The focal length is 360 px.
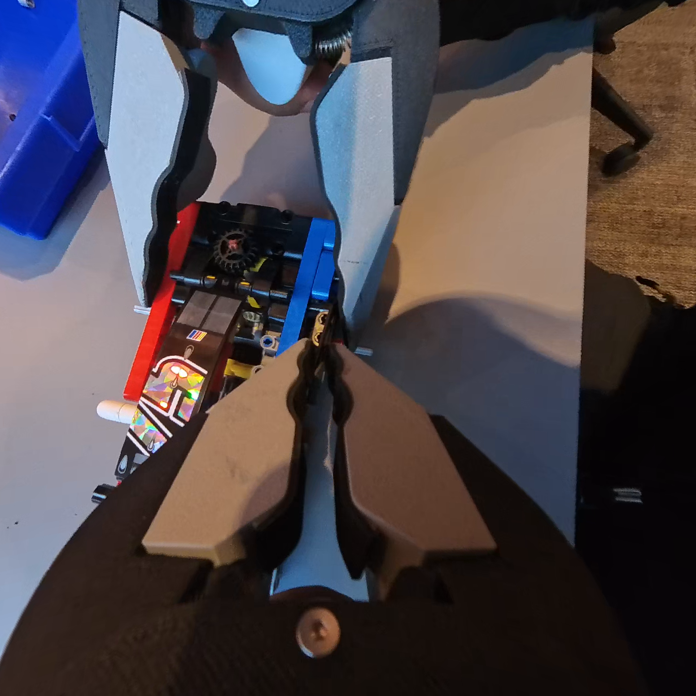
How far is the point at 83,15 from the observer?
115mm

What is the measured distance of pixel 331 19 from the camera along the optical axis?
0.111m

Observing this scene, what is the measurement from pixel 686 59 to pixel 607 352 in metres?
1.317

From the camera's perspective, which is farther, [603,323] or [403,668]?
[603,323]

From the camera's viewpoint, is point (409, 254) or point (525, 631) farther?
point (409, 254)

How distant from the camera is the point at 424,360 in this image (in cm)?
20.2

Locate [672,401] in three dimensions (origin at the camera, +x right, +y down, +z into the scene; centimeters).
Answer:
(21.6, 3.9, 25.7)

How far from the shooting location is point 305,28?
0.375ft

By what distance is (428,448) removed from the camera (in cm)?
8.5

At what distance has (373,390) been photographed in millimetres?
104

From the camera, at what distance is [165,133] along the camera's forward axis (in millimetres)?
127

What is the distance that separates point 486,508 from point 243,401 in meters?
0.064

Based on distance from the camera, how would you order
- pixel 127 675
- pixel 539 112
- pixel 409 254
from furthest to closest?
pixel 539 112
pixel 409 254
pixel 127 675

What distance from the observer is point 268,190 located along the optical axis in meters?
0.237

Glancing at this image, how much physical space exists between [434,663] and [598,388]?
31.0cm

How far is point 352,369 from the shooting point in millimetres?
113

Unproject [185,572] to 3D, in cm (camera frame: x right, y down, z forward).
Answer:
(-2.8, 3.8, 5.6)

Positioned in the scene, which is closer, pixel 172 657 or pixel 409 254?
pixel 172 657

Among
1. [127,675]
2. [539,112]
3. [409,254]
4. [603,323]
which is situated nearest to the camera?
[127,675]

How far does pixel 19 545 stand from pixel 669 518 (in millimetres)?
355

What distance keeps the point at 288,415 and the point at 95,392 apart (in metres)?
0.173

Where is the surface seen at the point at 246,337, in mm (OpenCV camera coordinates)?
(-47, -4, 162)

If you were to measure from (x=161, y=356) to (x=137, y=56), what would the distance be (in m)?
0.097
